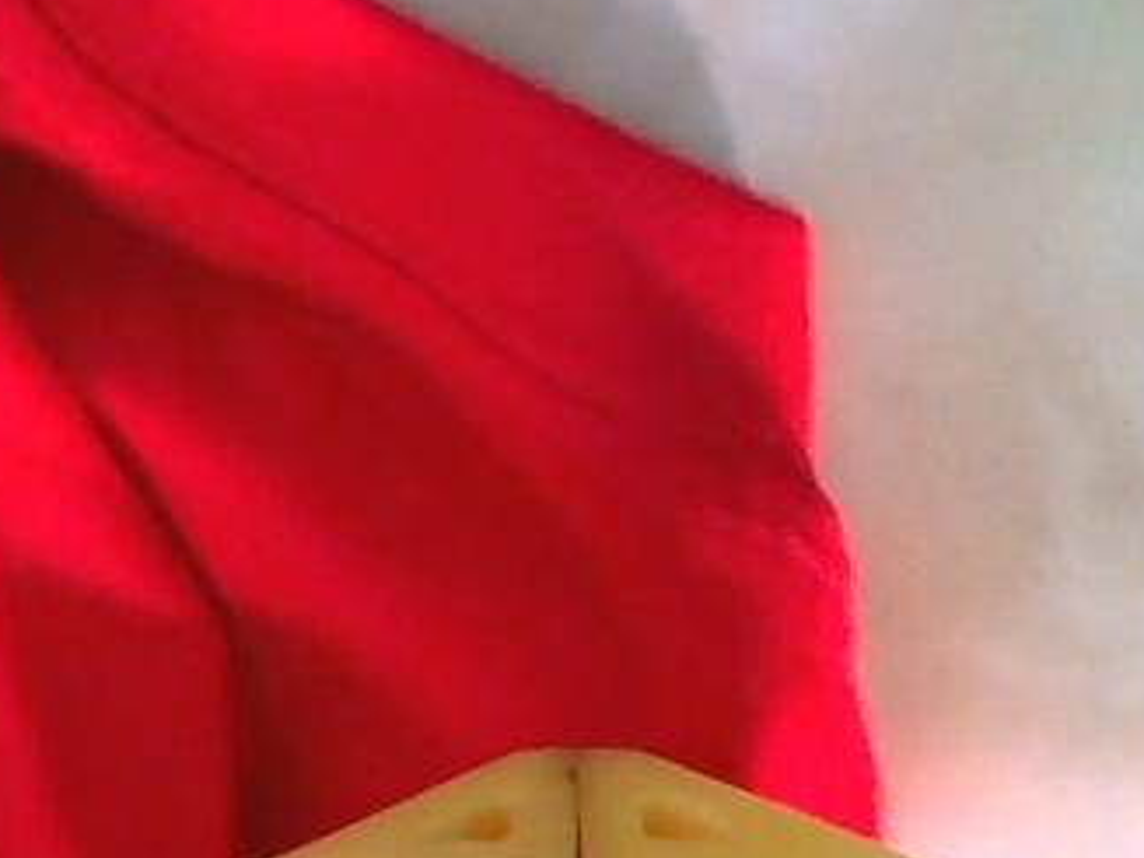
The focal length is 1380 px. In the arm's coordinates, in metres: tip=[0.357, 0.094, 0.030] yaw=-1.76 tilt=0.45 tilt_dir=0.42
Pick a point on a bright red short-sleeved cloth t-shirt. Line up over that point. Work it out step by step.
Bright red short-sleeved cloth t-shirt: at (78, 411)
Spot straight below the gripper: (628, 720)
Gap right in the picture ≈ -0.047 m
Gap up in the picture ≈ 0.024 m
Picture right, in the arm's axes = (cos(yaw), sin(yaw)) = (cos(-1.76), sin(-1.76)) = (-0.188, -0.982)
Picture up, in the arm's axes = (-sin(yaw), cos(yaw)) = (0.982, -0.188)
Move = gap right · picture right + gap up · picture up = -0.047 · (-0.188, -0.982) + 0.024 · (0.982, -0.188) = (0.032, 0.042) m
Goal = tip + move = (0.357, 0.094) + (0.032, 0.042) = (0.389, 0.136) m
Length of the move = √(0.032² + 0.042²) = 0.053 m
Lined up already (within 0.02 m)? 0.053 ≥ 0.02, so no
